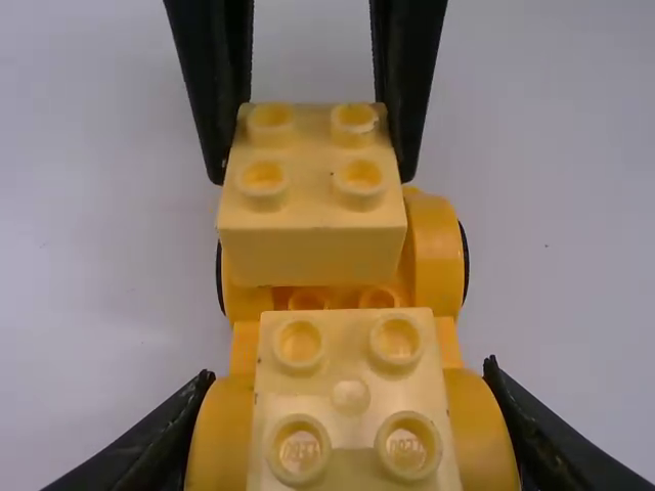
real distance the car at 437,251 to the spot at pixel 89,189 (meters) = 0.13
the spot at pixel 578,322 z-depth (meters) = 0.12
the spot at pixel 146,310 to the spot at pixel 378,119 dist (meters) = 0.09
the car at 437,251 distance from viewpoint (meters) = 0.09
